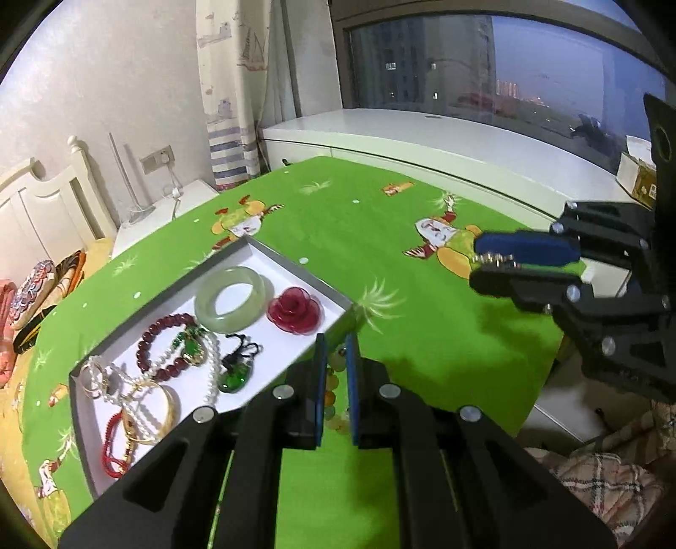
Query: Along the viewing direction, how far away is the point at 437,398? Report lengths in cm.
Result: Roughly 16.5 cm
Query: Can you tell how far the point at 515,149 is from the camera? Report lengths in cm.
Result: Roughly 37.8 cm
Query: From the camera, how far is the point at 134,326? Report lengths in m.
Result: Roughly 0.219 m
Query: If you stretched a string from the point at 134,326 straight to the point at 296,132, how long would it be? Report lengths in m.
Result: Roughly 0.630 m
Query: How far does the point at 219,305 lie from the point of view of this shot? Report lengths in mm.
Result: Roughly 252 mm
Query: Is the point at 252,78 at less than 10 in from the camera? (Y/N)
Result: N
